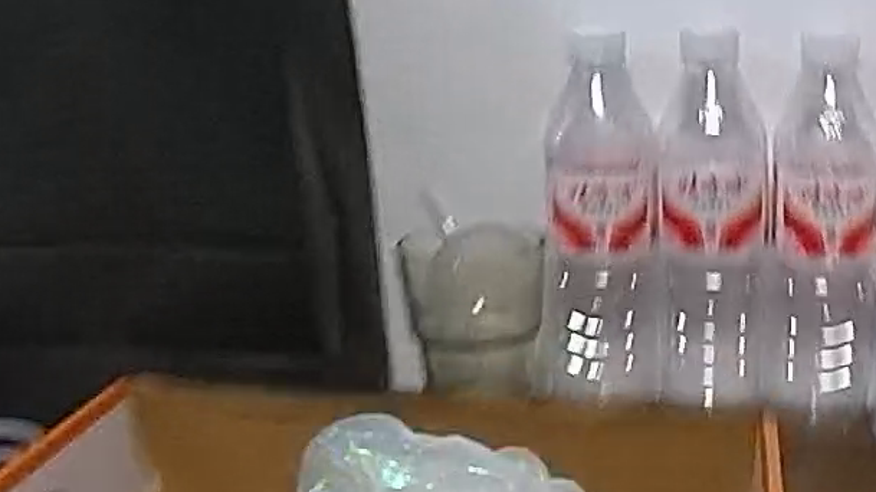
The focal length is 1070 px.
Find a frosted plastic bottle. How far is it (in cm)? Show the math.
Pixel: (708, 143)
Opposite edges: (659, 220), (767, 220)
Apparent span = 767 − 659 = 108 px
Actual span ≈ 5.9 cm
Distance = focal length × actual span ÷ apparent span = 1070 × 5.9 ÷ 108 = 58.5 cm
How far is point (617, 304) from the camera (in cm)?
59.4
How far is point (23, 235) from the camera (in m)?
0.61
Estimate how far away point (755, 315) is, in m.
0.58
